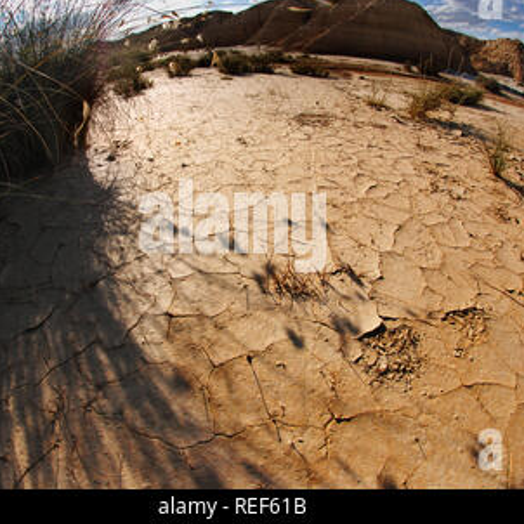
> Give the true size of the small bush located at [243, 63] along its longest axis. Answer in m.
0.65
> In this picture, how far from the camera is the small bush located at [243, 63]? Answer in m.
4.47
